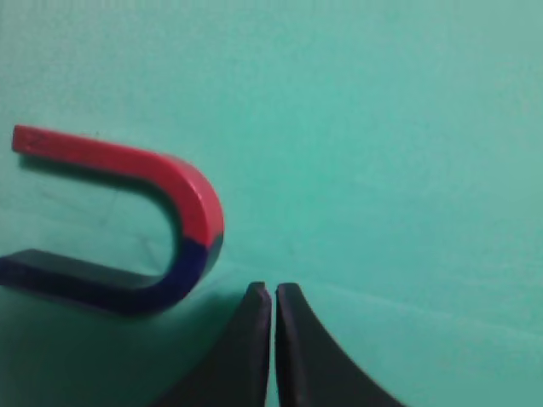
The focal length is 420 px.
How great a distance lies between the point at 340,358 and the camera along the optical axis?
0.261 ft

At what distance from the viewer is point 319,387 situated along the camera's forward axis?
0.069m

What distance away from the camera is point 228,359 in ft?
0.255

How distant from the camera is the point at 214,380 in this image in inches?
2.81

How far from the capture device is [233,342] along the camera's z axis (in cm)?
8.4

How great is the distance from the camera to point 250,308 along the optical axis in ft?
0.321

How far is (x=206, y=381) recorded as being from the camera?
2.80 inches

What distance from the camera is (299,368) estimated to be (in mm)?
76

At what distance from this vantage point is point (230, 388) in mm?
69
